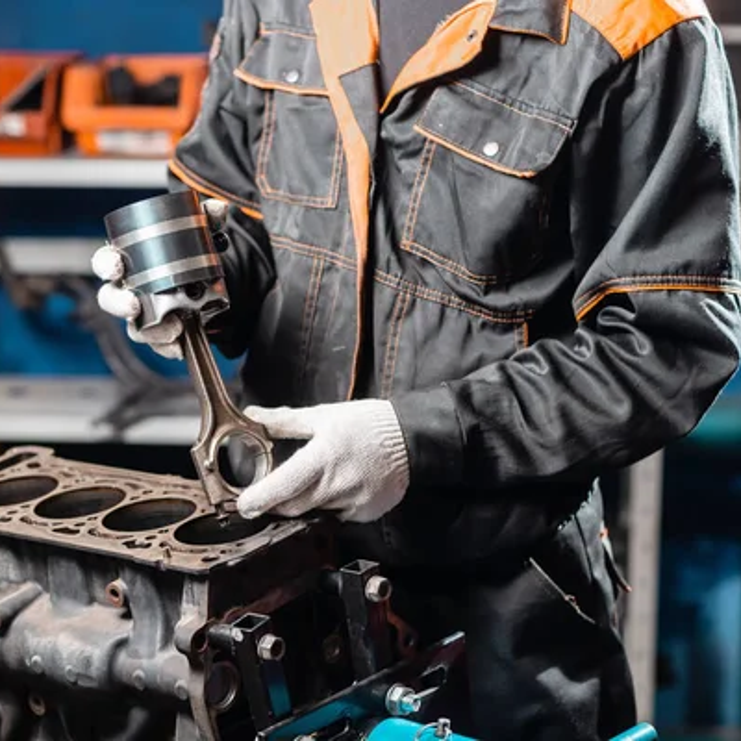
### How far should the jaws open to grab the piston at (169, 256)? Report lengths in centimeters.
Approximately 7.6 cm.

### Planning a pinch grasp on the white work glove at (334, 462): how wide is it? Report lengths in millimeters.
That'd be about 90 mm.

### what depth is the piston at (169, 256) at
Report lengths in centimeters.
Looks like 180.0 cm.

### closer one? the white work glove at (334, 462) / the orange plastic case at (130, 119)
Closer: the white work glove

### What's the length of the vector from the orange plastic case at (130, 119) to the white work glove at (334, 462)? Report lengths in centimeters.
About 123.3 cm apart.

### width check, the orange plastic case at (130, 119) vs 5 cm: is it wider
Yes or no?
Yes

